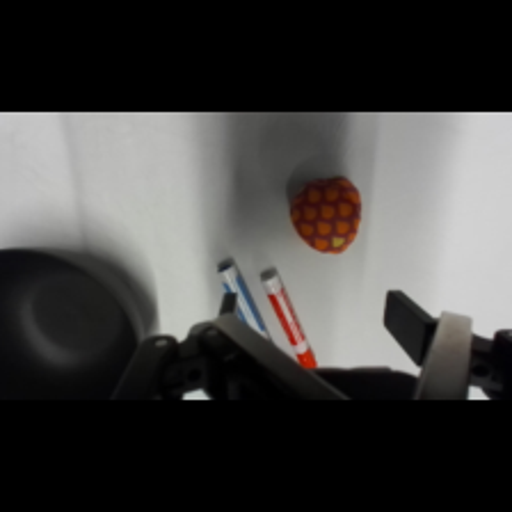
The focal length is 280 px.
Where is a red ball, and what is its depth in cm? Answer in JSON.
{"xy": [325, 213], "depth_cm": 21.8}
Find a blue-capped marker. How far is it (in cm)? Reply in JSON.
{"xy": [243, 300], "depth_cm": 27.7}
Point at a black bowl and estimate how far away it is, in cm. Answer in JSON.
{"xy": [62, 325], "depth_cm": 28.9}
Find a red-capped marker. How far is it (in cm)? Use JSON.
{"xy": [286, 321], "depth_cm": 28.4}
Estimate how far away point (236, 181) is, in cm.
26.1
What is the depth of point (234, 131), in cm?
25.0
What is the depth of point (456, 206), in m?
0.274
